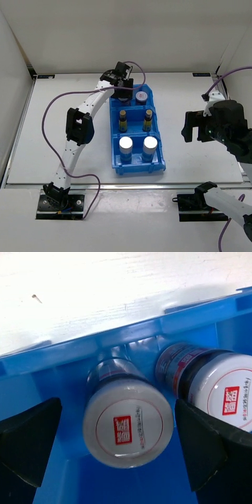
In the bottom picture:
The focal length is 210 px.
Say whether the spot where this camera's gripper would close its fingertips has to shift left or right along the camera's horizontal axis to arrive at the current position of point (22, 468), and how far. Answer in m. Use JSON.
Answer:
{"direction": "left", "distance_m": 0.042}

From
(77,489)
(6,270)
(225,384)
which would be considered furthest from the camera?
(77,489)

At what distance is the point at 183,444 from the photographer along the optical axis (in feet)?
0.418

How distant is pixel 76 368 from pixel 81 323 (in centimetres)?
4.6

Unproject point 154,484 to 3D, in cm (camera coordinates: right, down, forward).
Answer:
(2.9, 10.6, 20.3)

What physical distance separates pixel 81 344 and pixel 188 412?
72 millimetres

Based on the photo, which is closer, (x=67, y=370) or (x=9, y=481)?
(x=9, y=481)

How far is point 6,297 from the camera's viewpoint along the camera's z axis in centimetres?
18.9

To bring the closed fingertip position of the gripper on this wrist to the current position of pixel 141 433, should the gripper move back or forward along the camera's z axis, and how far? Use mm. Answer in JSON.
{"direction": "back", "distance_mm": 22}

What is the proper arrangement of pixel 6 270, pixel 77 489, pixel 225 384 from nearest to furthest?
pixel 225 384 → pixel 6 270 → pixel 77 489

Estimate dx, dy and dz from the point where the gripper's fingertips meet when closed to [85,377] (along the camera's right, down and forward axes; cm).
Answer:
(-3.6, -1.8, 7.0)

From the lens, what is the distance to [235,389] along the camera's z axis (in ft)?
0.466

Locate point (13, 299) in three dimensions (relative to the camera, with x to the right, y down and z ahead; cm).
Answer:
(-10.5, -7.3, 19.0)

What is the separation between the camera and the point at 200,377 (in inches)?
5.67

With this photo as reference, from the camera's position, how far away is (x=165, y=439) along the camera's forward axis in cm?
13.1

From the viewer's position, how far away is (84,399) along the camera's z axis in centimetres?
22.3

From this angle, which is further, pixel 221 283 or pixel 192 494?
pixel 221 283

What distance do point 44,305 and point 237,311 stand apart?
0.538 feet

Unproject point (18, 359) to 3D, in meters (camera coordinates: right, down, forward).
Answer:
(-0.059, -0.010, 0.111)

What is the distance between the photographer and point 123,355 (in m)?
0.219

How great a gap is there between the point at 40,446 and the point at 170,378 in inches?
4.64

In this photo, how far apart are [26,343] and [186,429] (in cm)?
17.0

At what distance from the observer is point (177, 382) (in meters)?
0.171

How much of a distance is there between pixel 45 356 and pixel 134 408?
2.30 inches

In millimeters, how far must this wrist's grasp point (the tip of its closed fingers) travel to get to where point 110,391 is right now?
32

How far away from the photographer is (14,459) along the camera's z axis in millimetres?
89

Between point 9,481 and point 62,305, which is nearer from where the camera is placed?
point 9,481
